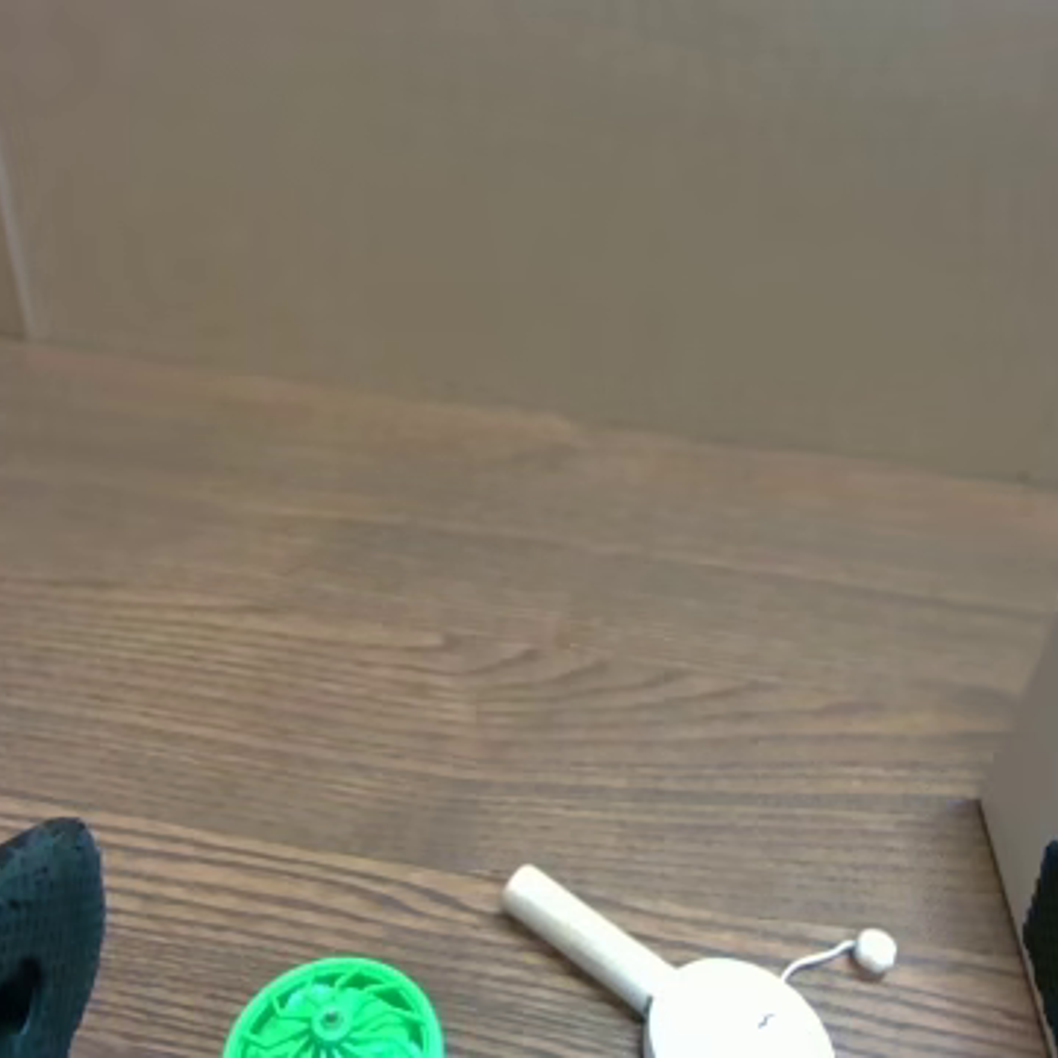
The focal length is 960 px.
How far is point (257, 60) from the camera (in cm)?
53.4
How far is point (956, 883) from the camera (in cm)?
31.9
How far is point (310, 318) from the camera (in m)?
0.608
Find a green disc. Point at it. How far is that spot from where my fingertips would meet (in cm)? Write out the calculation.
Where the fingertips would meet: at (563, 870), depth ≈ 9.5 cm
Green disc: at (345, 1009), depth ≈ 23.3 cm
Ahead = object depth - fingertip depth = 23.3 - 9.5 = 13.8 cm
Right of the fingertips ≈ -5.5 cm
Down from the fingertips ≈ 8.3 cm
Total distance = √(ahead² + right² + down²) = √(13.8² + (-5.5)² + 8.3²) = 17.0 cm
